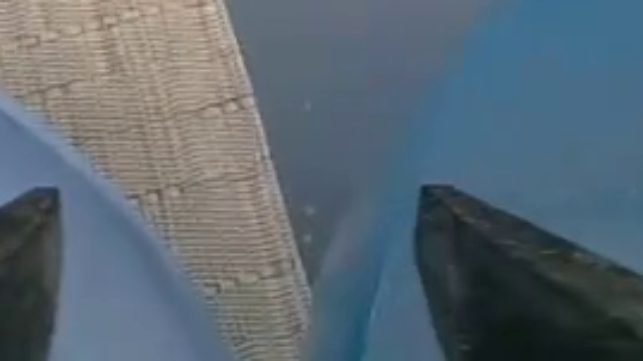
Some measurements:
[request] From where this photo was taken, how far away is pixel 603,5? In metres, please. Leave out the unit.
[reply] 0.13
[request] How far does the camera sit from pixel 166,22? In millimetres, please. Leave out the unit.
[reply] 150
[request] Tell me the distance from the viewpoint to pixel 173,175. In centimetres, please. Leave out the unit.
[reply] 15
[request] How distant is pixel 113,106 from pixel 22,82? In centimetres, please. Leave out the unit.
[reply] 2
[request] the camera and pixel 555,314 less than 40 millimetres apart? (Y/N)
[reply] N
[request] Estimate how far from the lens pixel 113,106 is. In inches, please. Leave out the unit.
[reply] 6
